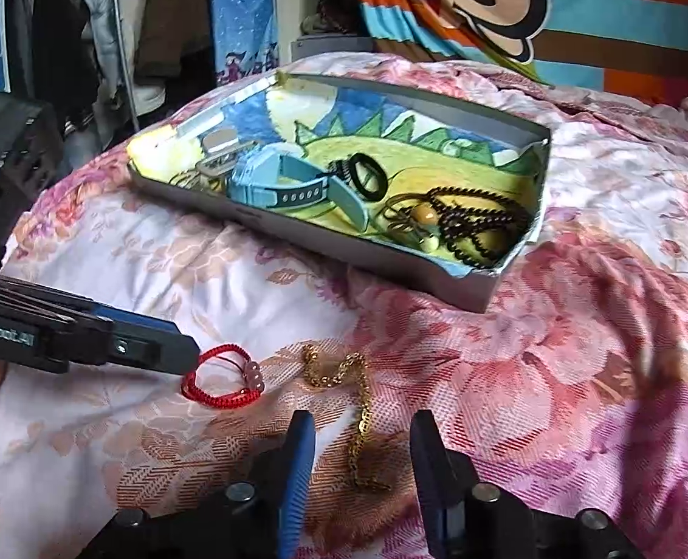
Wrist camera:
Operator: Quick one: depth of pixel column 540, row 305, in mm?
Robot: I'd estimate 187 mm.
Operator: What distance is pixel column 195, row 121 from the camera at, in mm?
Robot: 376 mm.
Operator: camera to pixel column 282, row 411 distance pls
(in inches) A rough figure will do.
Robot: Pixel column 282, row 411 sits about 6 in away.
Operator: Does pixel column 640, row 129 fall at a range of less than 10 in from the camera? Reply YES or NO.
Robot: NO
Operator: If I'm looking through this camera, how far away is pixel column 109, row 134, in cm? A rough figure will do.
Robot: Maybe 119 cm.
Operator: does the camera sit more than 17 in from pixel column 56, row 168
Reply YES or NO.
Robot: YES
